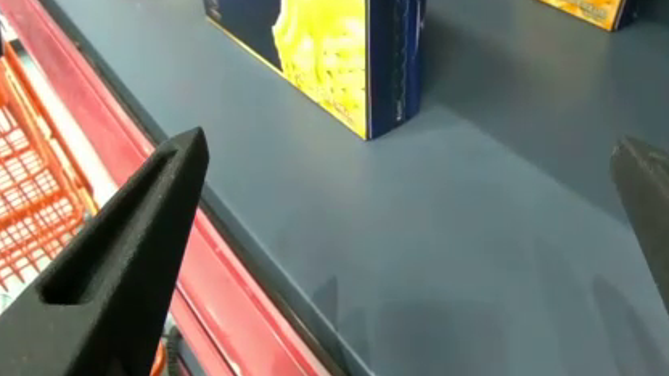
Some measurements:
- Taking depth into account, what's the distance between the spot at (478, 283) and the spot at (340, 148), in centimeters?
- Measured in 3D, the distance from the spot at (478, 283) to the spot at (340, 148) is 9.9 centimeters.
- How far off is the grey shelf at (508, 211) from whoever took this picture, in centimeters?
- From where the picture was taken, the grey shelf at (508, 211) is about 23.5 centimeters away.
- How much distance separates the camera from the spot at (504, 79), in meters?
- Seen from the camera, the spot at (504, 79) lies at a depth of 0.294 meters.
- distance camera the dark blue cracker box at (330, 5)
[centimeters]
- The distance between the lens and the dark blue cracker box at (330, 5) is 24.0 centimeters.
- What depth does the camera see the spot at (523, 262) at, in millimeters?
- The spot at (523, 262) has a depth from the camera of 218 millimeters.
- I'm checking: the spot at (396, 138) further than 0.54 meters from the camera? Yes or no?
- no
